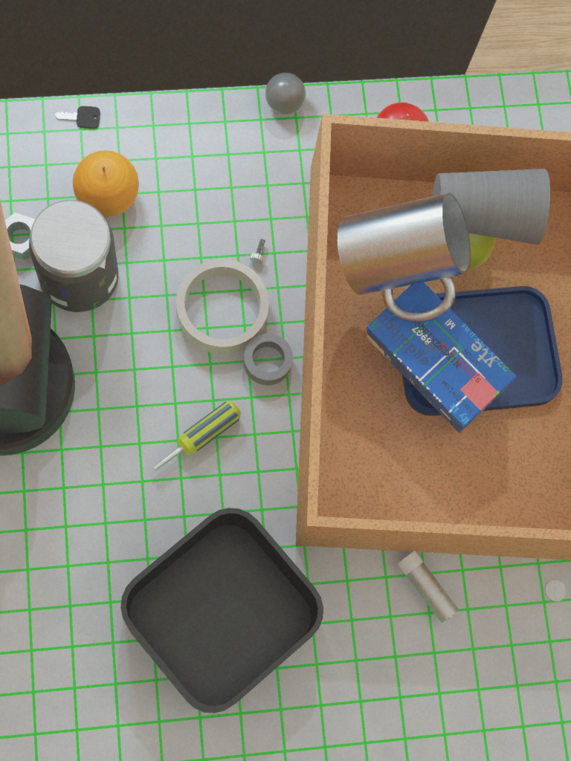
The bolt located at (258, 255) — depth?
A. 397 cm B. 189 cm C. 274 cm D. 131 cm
D. 131 cm
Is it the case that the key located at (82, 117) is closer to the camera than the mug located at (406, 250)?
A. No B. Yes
A. No
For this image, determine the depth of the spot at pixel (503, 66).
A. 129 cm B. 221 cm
B. 221 cm
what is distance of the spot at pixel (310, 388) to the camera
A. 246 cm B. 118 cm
B. 118 cm
